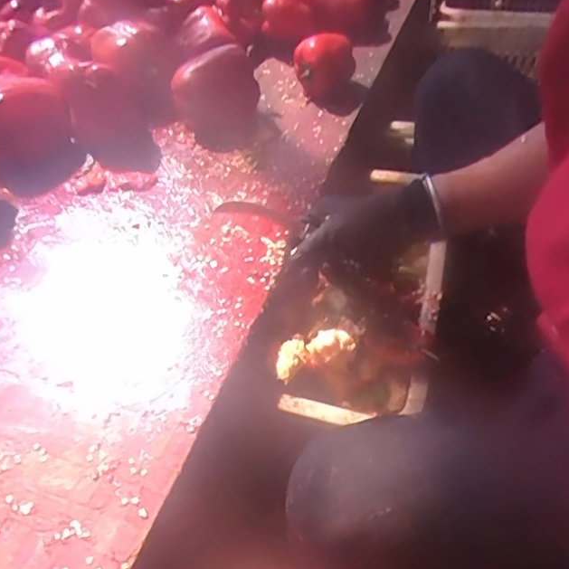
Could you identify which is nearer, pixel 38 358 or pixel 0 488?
pixel 0 488

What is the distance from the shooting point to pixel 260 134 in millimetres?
661

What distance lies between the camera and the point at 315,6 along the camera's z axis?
0.76 metres

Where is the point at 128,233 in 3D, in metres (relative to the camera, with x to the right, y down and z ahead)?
(-0.169, -0.055, 0.561)

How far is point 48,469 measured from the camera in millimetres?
396

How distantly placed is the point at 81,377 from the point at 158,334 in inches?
2.89

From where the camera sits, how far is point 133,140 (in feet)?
2.54

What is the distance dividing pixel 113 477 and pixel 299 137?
0.45 m

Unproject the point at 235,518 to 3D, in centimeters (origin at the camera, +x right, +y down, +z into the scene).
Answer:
(-6.2, 29.7, 65.9)

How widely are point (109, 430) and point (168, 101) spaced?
1.729ft

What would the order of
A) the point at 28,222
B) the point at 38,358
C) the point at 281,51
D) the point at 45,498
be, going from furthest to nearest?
the point at 281,51 > the point at 28,222 > the point at 38,358 > the point at 45,498

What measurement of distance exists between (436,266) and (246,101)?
0.33 metres

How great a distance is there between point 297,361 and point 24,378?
23.8 centimetres

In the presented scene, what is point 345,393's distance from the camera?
0.51 metres

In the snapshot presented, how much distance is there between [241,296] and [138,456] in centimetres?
16.9

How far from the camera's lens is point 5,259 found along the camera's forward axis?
0.54 m

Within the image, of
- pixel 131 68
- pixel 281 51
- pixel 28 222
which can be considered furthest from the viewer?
pixel 281 51

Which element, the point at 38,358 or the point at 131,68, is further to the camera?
the point at 131,68

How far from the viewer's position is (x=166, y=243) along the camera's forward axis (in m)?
0.55

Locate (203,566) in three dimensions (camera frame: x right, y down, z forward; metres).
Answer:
(-0.098, 0.342, 0.631)

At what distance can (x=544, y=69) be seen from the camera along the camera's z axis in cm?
29.0

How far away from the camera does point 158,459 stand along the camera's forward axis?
39.8 centimetres

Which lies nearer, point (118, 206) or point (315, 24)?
point (118, 206)
